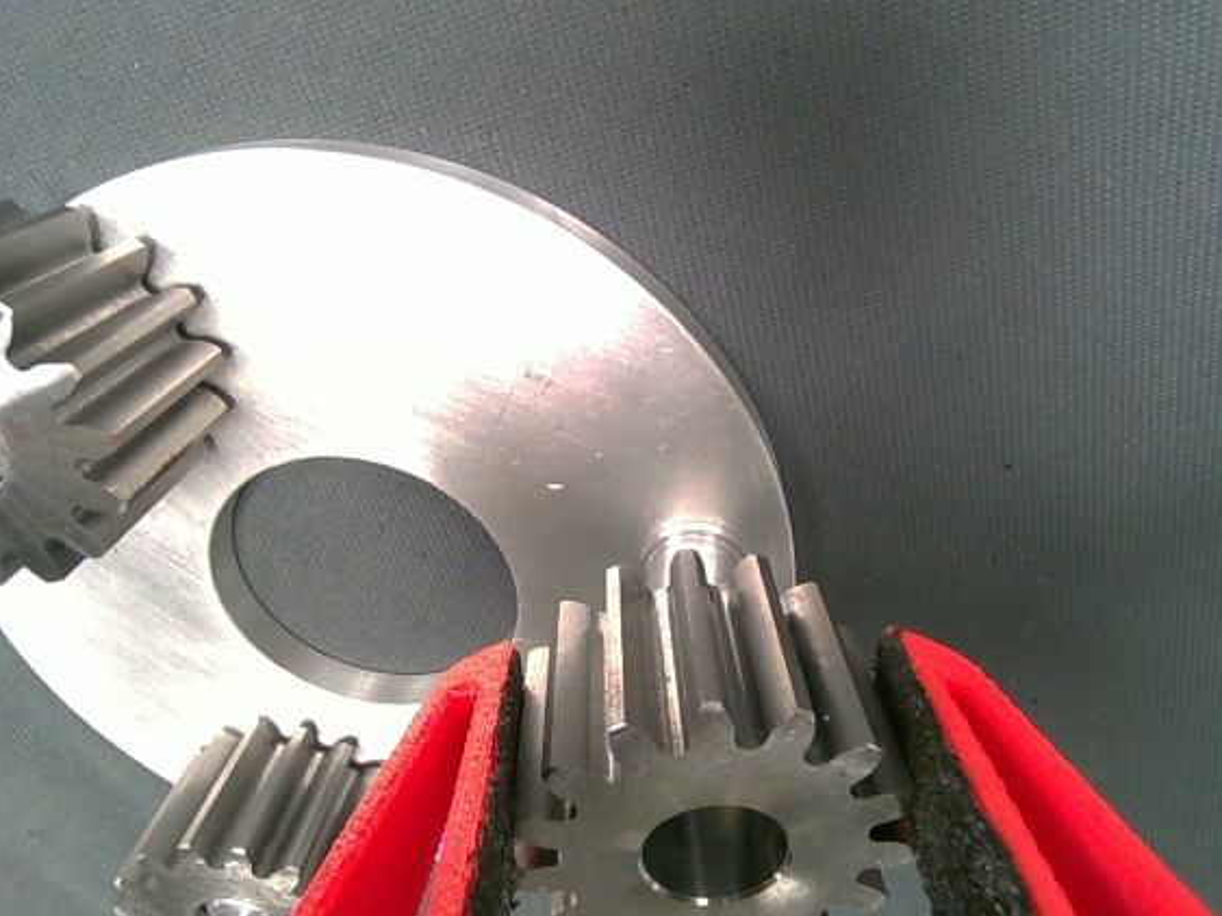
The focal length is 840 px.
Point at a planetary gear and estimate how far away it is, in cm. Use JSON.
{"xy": [699, 745], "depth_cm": 7.7}
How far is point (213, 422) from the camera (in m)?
0.11
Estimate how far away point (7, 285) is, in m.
0.09
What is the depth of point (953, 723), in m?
0.07
